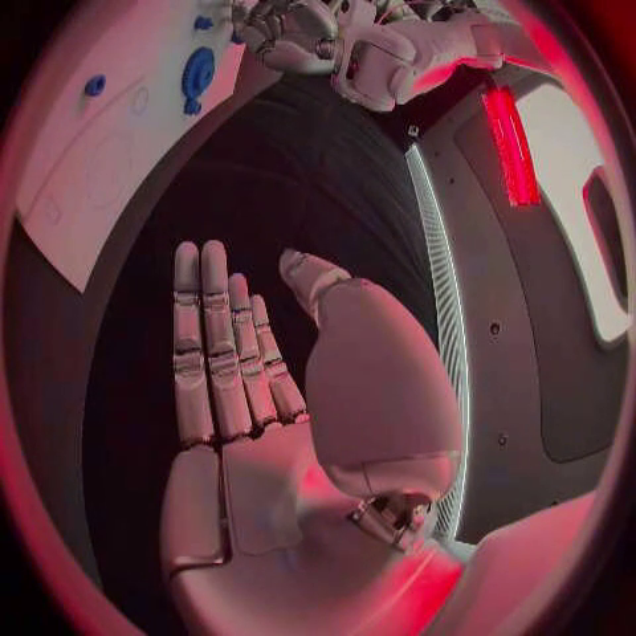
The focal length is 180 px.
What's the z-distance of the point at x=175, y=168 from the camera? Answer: about 21.0 cm
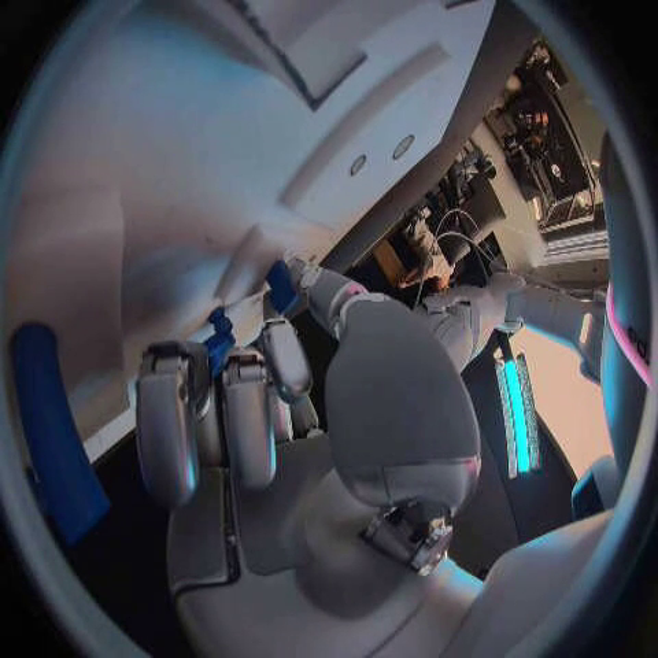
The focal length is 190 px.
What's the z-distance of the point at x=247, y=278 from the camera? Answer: about 11.2 cm
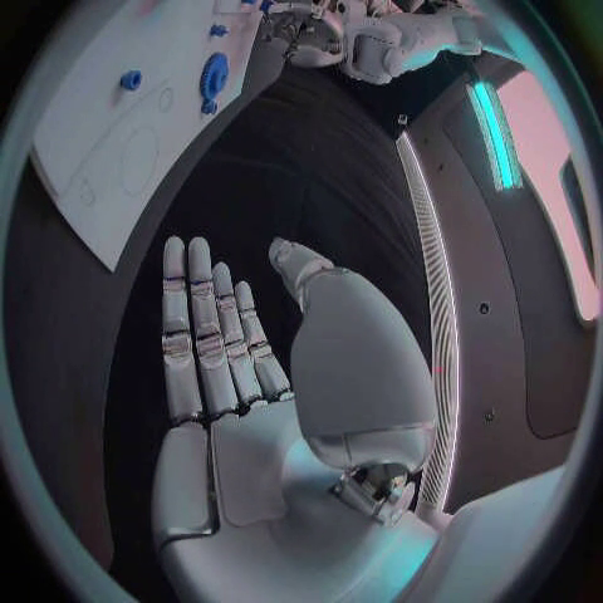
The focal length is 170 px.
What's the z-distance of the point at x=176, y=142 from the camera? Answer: about 16.2 cm
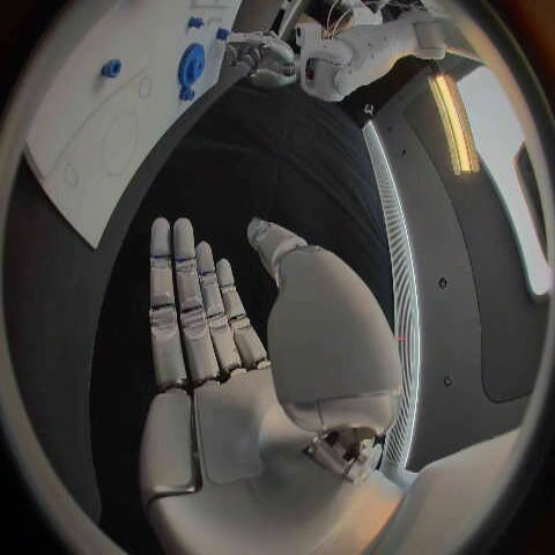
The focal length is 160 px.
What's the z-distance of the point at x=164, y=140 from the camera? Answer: about 19.5 cm
